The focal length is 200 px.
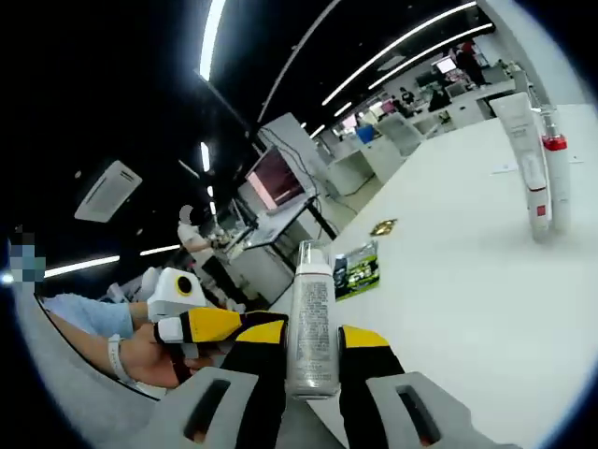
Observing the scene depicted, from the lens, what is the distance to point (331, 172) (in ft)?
11.523

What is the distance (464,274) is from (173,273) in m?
0.374

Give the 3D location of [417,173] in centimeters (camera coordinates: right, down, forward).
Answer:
(37.0, -21.5, 60.2)

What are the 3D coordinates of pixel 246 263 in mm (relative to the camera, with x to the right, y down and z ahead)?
(-586, 255, 1683)

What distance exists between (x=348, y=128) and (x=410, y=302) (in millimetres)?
5743

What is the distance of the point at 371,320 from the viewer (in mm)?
267

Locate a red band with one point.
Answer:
[556, 143]

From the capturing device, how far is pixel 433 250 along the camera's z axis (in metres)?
0.291

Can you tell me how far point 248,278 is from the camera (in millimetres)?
1697

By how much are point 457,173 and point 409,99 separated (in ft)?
18.353

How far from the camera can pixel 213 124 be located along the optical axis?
60.1 cm

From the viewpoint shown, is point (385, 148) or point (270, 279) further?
point (385, 148)

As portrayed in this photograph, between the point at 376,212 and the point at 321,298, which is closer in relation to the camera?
the point at 321,298

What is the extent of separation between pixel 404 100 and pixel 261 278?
5715 millimetres

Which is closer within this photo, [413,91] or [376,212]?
[376,212]

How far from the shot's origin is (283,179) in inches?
29.15

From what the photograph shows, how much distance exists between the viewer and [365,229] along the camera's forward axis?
52.8 cm

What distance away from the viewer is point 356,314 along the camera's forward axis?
0.974 feet
